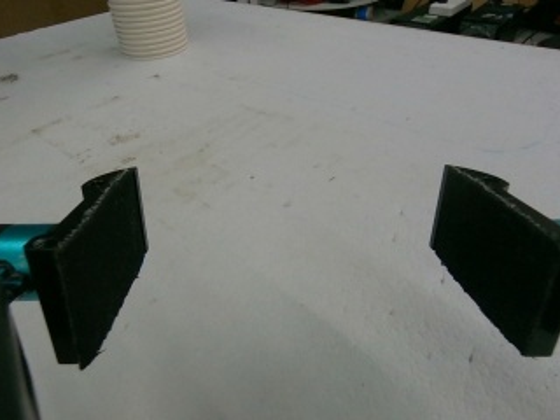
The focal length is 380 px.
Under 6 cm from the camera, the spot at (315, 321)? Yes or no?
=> No.
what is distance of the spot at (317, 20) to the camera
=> Approximately 45.4 cm.
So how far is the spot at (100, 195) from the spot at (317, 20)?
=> Somewhere around 44.1 cm.
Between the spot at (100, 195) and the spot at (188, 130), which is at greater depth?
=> The spot at (188, 130) is farther.
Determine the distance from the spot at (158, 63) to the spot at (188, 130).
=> Roughly 15.4 cm in a straight line.
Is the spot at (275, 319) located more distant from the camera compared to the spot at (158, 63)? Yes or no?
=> No.
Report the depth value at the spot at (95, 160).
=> Looks like 23.7 cm.
